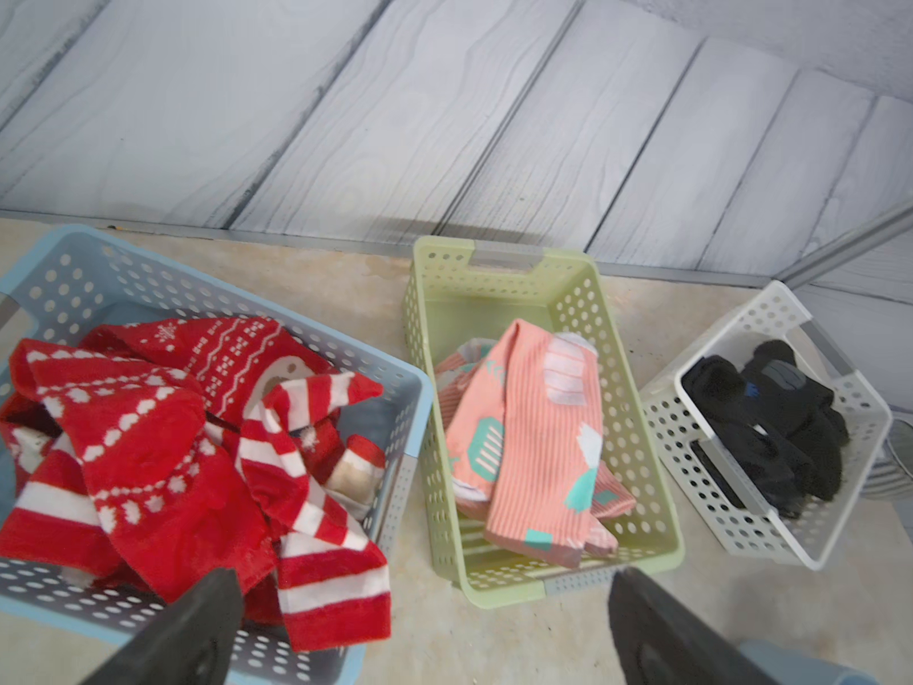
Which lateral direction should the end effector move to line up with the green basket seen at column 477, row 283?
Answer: right
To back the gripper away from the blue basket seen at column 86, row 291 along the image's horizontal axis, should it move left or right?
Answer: right
